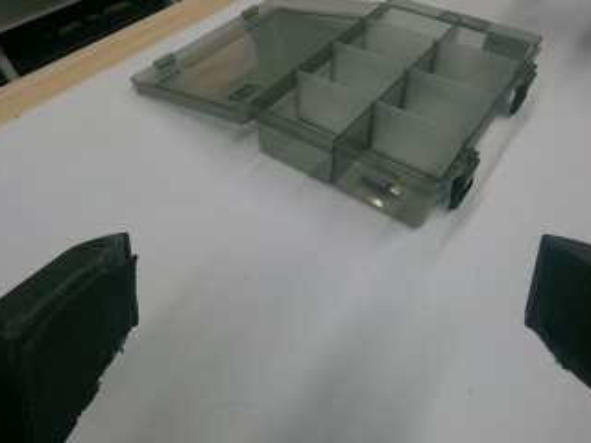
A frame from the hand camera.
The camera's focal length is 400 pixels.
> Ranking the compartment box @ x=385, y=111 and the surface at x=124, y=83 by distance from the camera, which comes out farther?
The surface at x=124, y=83 is deeper.
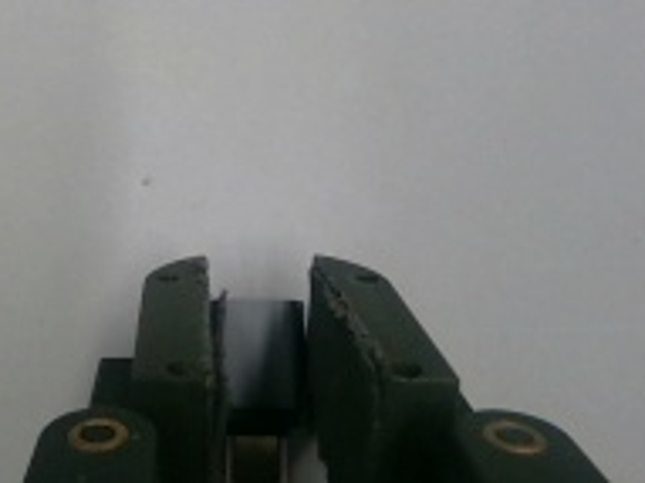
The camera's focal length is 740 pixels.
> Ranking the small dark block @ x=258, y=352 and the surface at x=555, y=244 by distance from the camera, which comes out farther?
The surface at x=555, y=244 is deeper.
